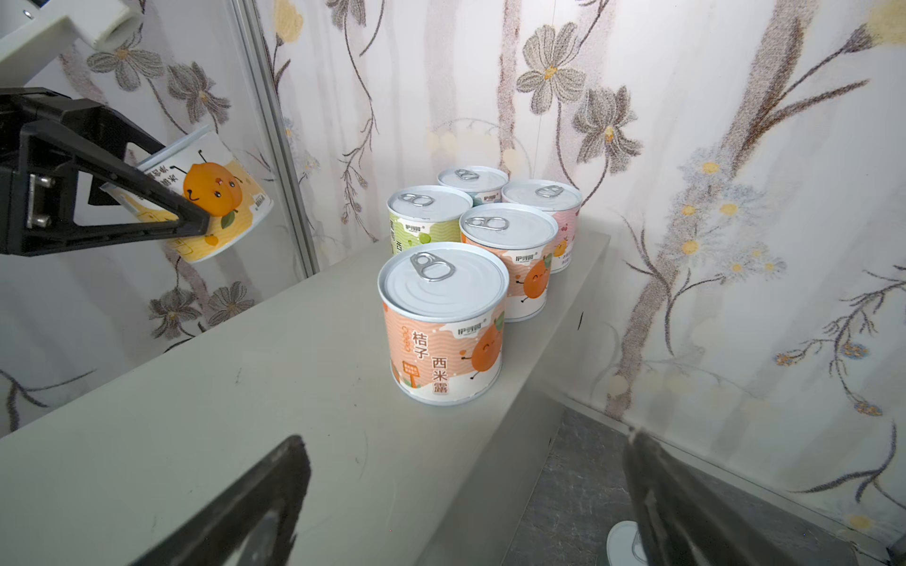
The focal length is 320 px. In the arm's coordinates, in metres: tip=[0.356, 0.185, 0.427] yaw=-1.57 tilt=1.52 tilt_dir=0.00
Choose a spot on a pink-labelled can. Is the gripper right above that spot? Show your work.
Pink-labelled can: at (445, 281)
Where the gripper would land: (459, 564)
Offset right in the image ≈ -0.009 m
Offset up in the image ≈ 0.102 m
Image right, in the arm's axes = (cos(yaw), sin(yaw)) = (cos(-1.57), sin(-1.57)) = (0.001, -1.000)
Image up, in the arm's axes = (-sin(yaw), cos(yaw)) = (1.000, 0.001)
Move = offset right · image right + offset up · image up = -0.009 · (0.001, -1.000) + 0.102 · (1.000, 0.001) = (0.102, 0.009) m
Goal = tip + move = (0.356, 0.185) + (0.102, 0.009) = (0.458, 0.194) m
Distance to move = √(0.102² + 0.009²) = 0.102 m
Lined up (within 0.02 m)? 0.102 ≥ 0.02, so no
